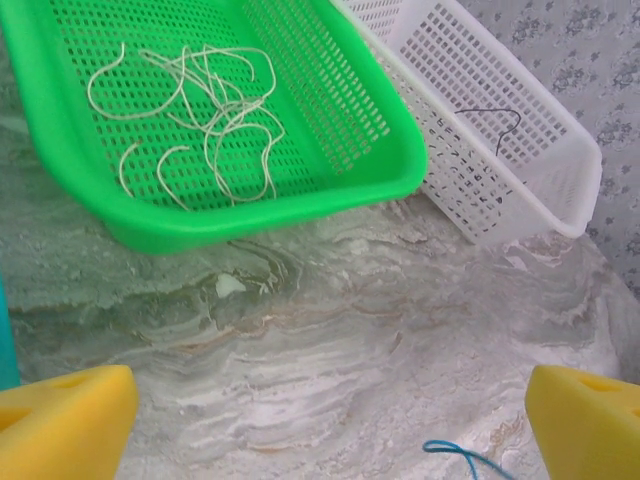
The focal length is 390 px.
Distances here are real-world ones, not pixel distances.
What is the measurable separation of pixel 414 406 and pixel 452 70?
0.461 meters

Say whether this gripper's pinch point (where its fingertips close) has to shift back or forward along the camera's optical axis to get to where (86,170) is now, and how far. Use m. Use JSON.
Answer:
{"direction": "forward", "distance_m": 0.081}

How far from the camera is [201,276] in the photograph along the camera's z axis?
27.8 cm

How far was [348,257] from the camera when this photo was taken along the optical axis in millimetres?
353

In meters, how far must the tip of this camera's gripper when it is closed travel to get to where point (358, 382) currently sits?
0.217

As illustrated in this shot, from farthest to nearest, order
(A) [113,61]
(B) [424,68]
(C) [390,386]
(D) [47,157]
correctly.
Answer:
(B) [424,68], (A) [113,61], (C) [390,386], (D) [47,157]

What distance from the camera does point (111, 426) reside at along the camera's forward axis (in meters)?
0.085

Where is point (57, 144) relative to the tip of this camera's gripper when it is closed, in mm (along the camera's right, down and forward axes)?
(-120, -78, 79)

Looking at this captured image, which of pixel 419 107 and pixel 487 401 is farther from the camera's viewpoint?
pixel 419 107

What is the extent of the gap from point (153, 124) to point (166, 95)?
39 millimetres

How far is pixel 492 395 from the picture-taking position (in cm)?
35.3

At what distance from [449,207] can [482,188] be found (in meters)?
0.055

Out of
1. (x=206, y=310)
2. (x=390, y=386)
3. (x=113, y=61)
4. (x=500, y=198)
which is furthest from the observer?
(x=500, y=198)

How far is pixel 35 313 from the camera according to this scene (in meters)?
0.220

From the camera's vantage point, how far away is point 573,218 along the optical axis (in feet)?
1.234

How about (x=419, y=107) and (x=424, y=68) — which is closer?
(x=419, y=107)

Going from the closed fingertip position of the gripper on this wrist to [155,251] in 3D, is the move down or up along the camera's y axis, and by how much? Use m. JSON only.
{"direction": "up", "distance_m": 0.028}

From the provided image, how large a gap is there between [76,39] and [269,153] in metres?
0.183

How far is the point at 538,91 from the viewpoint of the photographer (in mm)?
518

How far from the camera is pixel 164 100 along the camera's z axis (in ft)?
1.093

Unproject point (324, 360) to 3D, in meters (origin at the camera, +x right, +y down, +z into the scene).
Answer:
(0.000, 0.089, 0.292)

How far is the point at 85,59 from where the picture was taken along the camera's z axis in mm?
317

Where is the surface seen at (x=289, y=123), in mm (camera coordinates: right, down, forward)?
(-36, -118, 394)

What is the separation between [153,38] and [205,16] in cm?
7.9

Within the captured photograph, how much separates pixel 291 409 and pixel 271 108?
0.279 meters

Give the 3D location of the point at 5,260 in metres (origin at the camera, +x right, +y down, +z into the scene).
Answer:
(-0.186, 0.012, 0.226)
